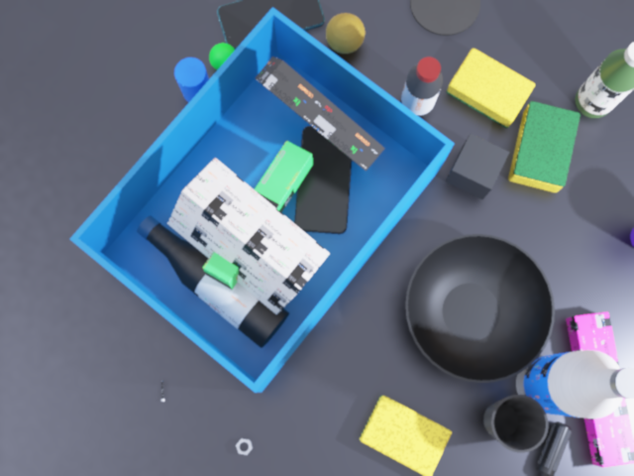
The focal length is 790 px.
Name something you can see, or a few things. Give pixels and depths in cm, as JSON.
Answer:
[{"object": "box", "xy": [247, 235], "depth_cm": 94.8}, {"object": "cylinder", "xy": [190, 76], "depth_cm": 107.5}]

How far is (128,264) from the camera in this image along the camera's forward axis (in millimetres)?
1095

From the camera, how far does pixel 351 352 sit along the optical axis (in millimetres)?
1075

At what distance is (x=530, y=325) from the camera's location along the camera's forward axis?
3.456ft

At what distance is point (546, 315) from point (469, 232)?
0.519 ft

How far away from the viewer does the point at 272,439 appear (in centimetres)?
105.3

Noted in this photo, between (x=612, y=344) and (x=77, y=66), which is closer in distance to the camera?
(x=612, y=344)

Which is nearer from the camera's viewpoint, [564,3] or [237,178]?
[237,178]

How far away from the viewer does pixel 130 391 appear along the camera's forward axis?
106.5 cm

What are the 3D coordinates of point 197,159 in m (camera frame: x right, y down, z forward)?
(-0.170, -0.112, 1.123)

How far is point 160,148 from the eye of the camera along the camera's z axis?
3.334 ft

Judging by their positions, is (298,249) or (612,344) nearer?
(298,249)

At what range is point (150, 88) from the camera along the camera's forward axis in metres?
1.146

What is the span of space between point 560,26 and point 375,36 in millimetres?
273

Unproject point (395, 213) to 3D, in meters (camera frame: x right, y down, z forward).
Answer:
(0.099, -0.030, 0.989)

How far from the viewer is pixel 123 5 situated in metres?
1.171

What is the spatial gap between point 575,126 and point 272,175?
16.85 inches

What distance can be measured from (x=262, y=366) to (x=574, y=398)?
16.19 inches
